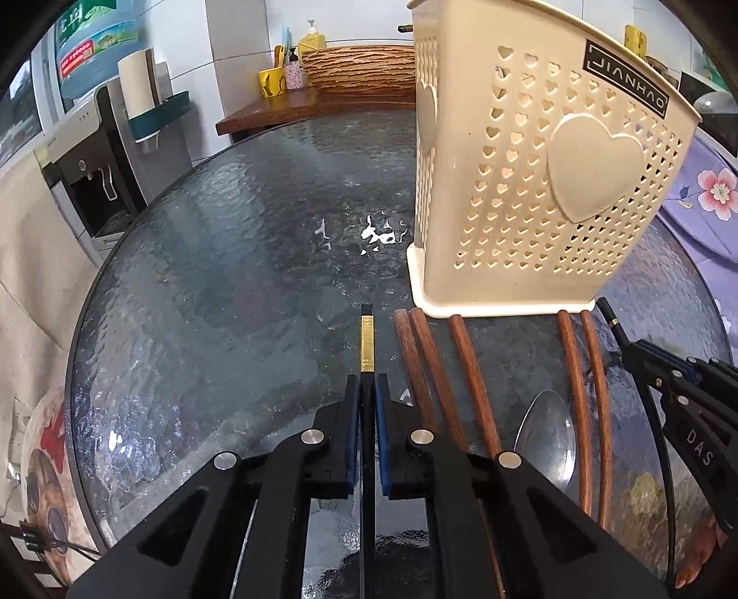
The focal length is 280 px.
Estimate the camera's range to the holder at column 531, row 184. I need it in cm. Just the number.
8.6

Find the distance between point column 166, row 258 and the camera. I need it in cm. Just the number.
20.2

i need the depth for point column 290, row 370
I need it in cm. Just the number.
14.0

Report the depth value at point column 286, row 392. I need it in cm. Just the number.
13.2

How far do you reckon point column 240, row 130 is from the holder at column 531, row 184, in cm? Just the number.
73.5

